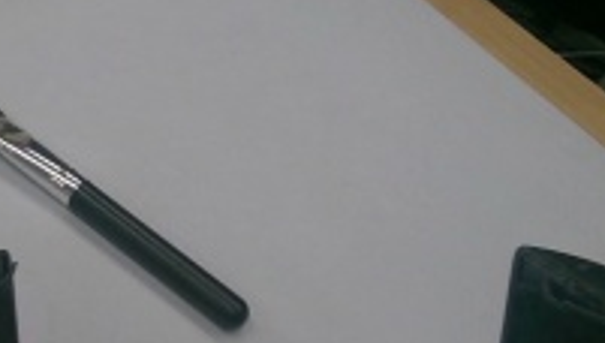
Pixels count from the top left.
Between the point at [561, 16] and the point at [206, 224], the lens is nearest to the point at [206, 224].
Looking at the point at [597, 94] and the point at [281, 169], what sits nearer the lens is the point at [281, 169].
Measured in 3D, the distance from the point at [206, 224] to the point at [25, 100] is 90 mm.
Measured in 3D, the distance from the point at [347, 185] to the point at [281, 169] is 31 mm.
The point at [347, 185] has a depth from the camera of 291 mm.
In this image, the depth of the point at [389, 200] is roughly 294 mm.
